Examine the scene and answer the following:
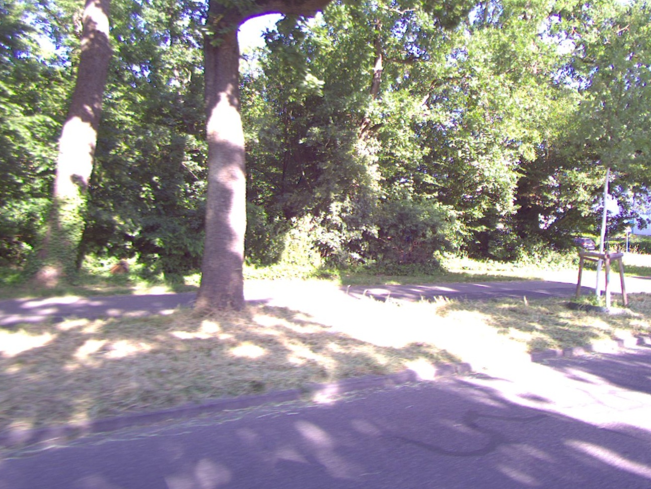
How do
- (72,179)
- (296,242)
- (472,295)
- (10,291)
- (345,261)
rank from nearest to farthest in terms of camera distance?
(10,291) < (472,295) < (72,179) < (296,242) < (345,261)

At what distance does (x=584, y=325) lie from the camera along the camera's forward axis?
7.50 meters

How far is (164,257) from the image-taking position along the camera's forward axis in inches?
535

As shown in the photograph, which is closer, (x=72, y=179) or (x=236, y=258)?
(x=236, y=258)

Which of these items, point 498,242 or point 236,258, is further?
point 498,242

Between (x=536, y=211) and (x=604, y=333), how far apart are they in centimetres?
1727

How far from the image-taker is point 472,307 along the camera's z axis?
8474 millimetres

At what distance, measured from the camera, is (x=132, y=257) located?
13031 millimetres

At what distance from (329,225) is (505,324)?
355 inches

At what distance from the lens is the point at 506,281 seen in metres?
13.3

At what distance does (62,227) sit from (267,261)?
5.33 m

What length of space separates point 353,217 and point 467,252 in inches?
382

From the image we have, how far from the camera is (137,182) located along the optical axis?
57.7 ft

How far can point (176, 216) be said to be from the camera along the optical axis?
1446cm

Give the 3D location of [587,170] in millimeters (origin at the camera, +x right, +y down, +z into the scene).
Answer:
(10253, -2798, 19145)

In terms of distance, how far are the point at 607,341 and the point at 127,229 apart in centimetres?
1211

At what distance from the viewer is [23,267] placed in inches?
423

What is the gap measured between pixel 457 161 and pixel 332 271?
10.5 m

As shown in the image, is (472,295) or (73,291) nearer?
(73,291)

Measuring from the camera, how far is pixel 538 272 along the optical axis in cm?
1652

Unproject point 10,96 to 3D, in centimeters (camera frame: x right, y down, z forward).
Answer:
(-631, -285, 1007)

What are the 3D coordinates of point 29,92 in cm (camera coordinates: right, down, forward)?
(-673, -333, 1142)

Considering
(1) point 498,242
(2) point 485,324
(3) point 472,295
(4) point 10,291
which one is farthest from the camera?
(1) point 498,242
